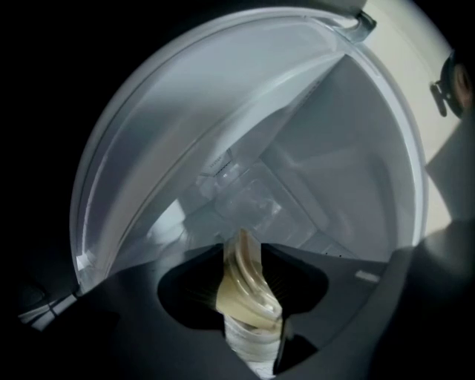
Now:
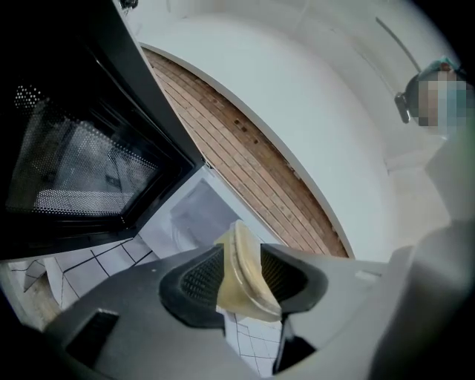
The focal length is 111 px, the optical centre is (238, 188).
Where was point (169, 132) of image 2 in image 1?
moved
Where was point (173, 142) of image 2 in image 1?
moved
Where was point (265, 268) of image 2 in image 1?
on the gripper
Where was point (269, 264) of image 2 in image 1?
on the gripper
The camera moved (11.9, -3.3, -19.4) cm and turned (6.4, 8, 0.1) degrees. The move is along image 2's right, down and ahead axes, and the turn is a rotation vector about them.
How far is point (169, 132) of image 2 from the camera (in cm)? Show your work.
In image 1: it moved, so can't triangulate
Estimated depth ≈ 9.7 cm
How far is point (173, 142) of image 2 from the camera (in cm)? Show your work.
In image 1: it moved, so can't triangulate
Estimated depth ≈ 11.1 cm
